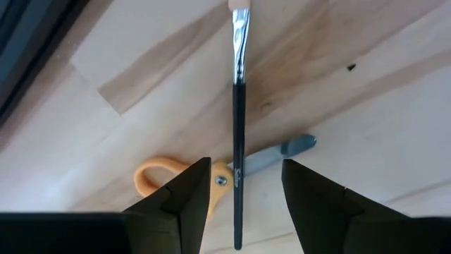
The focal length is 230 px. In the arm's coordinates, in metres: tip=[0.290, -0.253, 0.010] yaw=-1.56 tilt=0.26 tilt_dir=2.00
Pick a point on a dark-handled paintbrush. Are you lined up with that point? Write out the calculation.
Dark-handled paintbrush: pixel (237, 135)
Going straight down, the gripper lands at: (253, 145)
Gap right in the image ≈ -0.008 m
Gap up in the image ≈ 0.008 m
Image right, in the arm's axes = (cos(yaw), sin(yaw)) = (cos(-1.56), sin(-1.56)) = (0.011, -1.000)
Image up, in the arm's axes = (-sin(yaw), cos(yaw)) = (1.000, 0.011)
Move = gap right · image right + gap up · image up = -0.008 · (0.011, -1.000) + 0.008 · (1.000, 0.011) = (0.008, 0.008) m
New position = tip + move = (0.290, -0.253) + (0.008, 0.008) = (0.298, -0.245) m
Length of the move = √(0.008² + 0.008²) = 0.011 m
Lined up (within 0.02 m)? 0.011 < 0.02, so yes
